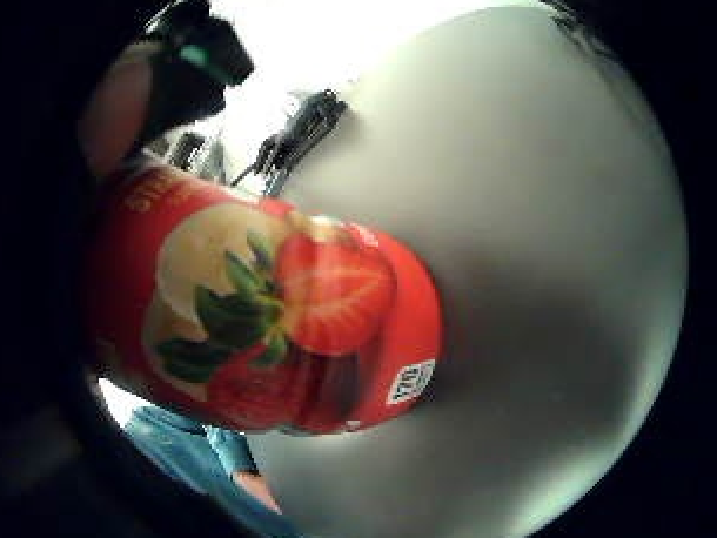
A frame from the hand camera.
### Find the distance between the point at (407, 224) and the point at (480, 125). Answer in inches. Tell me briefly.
Measured in 3D, the distance from the point at (407, 224) to the point at (480, 125) is 4.3 inches.

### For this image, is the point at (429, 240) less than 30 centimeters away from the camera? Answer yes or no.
yes

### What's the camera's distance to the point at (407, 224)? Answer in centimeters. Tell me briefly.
The point at (407, 224) sits 15.3 centimeters from the camera.

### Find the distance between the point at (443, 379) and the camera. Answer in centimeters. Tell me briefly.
The point at (443, 379) is at a depth of 13.3 centimeters.

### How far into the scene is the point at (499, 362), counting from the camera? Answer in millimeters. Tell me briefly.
The distance between the lens and the point at (499, 362) is 101 millimeters.

